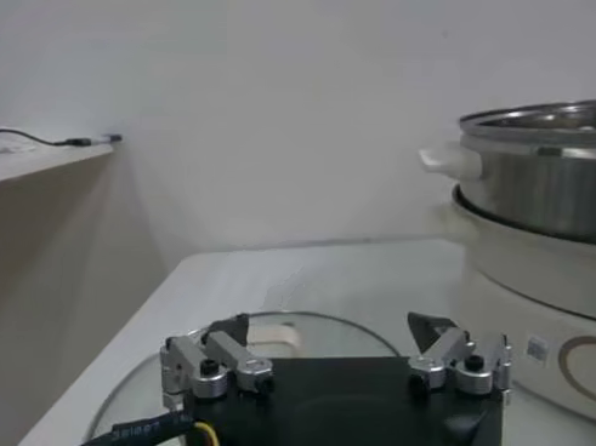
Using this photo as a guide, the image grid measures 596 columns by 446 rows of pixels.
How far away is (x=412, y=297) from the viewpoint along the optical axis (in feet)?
1.650

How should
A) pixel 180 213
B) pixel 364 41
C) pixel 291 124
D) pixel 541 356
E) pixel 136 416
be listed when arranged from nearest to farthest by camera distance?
pixel 541 356, pixel 136 416, pixel 364 41, pixel 291 124, pixel 180 213

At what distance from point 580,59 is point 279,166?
0.485 metres

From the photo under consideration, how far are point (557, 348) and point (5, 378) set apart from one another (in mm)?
1042

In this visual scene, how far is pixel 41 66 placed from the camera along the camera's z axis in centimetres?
66.1

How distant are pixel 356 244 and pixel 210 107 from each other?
0.335 meters

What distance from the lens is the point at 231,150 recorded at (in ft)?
2.217

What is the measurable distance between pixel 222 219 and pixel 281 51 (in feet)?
0.975

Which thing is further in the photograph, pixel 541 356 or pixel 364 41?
pixel 364 41

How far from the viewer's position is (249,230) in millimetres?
716

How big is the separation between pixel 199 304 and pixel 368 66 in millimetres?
434

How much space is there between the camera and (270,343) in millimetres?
326

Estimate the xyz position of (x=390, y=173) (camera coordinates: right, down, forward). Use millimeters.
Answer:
(154, -82, 663)

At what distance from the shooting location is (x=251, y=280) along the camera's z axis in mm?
598

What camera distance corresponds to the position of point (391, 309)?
1.583 feet

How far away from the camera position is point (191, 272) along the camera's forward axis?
0.645m

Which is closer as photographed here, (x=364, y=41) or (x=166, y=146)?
(x=364, y=41)

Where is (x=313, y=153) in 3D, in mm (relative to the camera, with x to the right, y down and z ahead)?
(27, -116, 665)

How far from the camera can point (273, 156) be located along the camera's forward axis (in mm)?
672

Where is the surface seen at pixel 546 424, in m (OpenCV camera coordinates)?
(0.188, 0.153, 0.292)

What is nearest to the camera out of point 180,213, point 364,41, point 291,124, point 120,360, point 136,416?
point 136,416

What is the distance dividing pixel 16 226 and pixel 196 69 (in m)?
0.456
